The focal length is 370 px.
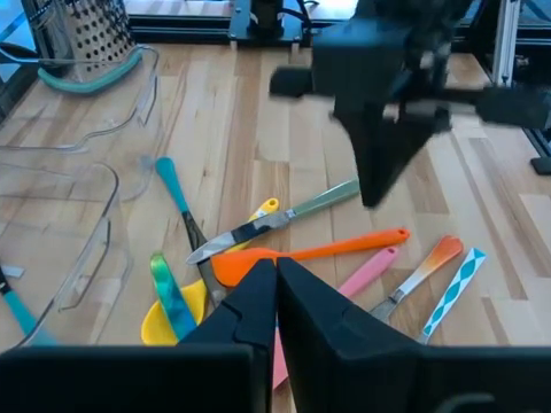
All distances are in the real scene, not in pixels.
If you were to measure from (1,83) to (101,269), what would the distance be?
0.37 meters

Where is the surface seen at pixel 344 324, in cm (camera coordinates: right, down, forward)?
(1.2, 2.1, 6.7)

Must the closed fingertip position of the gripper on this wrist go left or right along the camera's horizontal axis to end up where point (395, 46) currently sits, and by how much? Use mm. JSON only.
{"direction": "right", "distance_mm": 60}

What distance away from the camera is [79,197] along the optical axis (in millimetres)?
405

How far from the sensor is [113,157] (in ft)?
1.48

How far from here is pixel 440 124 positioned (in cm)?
25.2

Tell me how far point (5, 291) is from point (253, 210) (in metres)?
0.25

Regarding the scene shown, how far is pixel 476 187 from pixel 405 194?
0.09 metres

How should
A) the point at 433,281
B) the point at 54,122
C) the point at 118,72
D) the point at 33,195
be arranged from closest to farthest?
the point at 433,281, the point at 33,195, the point at 54,122, the point at 118,72

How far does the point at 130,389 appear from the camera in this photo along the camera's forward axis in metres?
0.03

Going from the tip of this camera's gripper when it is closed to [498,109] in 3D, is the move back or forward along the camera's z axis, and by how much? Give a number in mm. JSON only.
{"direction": "forward", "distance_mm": 102}

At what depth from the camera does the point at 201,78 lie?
57.4cm

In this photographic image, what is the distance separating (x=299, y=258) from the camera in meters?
0.37

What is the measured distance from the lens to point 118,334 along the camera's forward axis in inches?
12.18

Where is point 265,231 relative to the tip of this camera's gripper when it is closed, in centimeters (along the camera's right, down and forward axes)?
(-1.1, 0.5, 27.5)

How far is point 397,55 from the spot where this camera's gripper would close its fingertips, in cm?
14.3

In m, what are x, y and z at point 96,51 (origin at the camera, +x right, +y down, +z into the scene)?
(-0.250, -0.218, 0.499)

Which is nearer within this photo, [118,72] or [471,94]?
[471,94]

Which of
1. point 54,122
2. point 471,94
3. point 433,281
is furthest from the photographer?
point 54,122

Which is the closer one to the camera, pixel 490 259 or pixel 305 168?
pixel 490 259

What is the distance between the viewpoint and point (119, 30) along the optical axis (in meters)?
0.52

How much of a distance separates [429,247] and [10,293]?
40.9cm

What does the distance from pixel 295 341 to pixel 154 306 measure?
0.26 meters

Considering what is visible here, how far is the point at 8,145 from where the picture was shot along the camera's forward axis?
1.492 feet

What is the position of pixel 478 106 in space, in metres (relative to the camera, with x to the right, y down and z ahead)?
(0.112, -0.056, 0.217)

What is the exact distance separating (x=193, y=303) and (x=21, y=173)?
286mm

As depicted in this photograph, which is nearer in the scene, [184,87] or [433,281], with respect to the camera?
[433,281]
